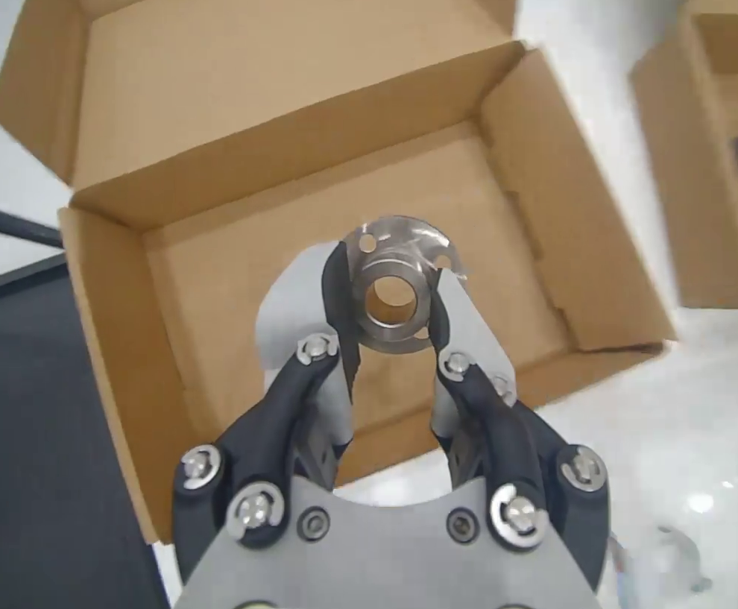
Of the two, the spot at (x=206, y=466) and the spot at (x=27, y=2), the one nearest the camera is the spot at (x=206, y=466).
The real-world distance between the spot at (x=27, y=2) and the spot at (x=206, y=466) is approximately 34.2cm.
As the crow flies, the spot at (x=266, y=35) to the spot at (x=182, y=247) is 17.2cm.
The distance between the camera and the spot at (x=266, y=35) comes out to 24.6cm.
